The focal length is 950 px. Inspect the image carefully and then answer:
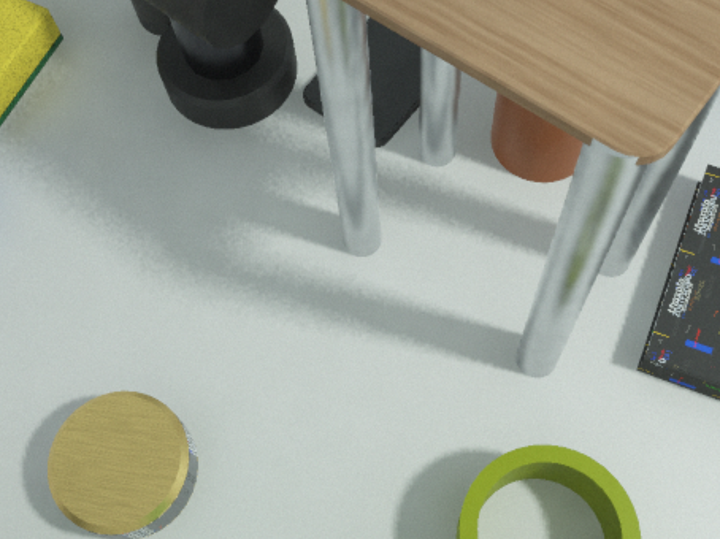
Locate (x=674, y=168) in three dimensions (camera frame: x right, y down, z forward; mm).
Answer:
(160, -51, 493)

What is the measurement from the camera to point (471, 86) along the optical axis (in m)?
0.685

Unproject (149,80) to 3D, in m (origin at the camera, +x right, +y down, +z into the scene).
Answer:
(-0.156, -0.140, 0.701)

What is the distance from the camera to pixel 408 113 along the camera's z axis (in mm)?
670

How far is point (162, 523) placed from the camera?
55.9 cm

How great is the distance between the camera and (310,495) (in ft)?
1.890

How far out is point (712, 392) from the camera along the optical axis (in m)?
0.580

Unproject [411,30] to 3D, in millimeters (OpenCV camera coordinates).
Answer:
(20, -93, 374)

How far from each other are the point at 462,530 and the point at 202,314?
0.729 ft

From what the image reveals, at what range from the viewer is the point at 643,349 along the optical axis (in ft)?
1.975

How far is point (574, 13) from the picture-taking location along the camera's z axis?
372 mm

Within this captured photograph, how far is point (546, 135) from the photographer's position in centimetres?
59.6

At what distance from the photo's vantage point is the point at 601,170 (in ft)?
1.182
